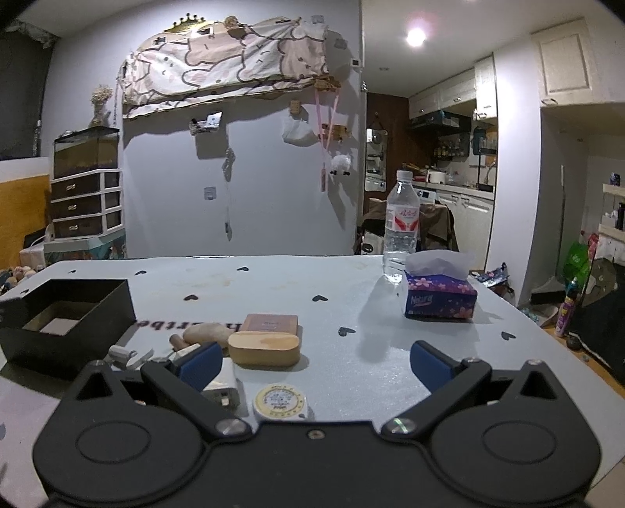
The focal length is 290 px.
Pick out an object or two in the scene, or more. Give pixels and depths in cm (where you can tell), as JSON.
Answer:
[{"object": "white charger", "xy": [222, 384], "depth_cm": 25.0}, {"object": "wooden oval case", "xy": [265, 347], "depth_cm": 32.1}, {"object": "round yellow-white tape measure", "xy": [279, 400], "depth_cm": 24.9}, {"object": "pink square box", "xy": [270, 323], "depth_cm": 38.8}, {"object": "purple tissue pack", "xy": [439, 296], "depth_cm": 42.2}, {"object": "water bottle", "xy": [400, 226]}]

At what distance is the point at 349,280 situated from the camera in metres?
0.59

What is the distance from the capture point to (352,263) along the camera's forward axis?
692 millimetres

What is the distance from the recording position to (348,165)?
114.0 cm

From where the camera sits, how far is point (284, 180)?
1.21m

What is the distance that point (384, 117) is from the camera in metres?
3.01

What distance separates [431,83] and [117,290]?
9.899 feet

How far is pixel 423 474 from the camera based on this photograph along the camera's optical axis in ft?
0.13

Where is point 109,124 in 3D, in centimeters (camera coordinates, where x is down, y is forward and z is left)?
(-71.7, 99.8, 101.7)

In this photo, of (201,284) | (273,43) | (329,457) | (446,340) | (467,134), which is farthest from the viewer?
(467,134)

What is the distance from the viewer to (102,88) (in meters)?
0.84

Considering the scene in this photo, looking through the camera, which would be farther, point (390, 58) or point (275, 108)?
point (390, 58)

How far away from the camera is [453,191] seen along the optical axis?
2.20 metres

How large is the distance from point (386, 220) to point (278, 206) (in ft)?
2.47

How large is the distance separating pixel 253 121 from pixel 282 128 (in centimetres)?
12.9

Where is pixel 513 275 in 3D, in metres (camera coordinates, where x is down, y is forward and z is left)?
(0.023, 1.509, -1.201)

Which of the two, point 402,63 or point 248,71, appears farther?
point 402,63

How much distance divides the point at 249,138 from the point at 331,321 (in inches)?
39.46
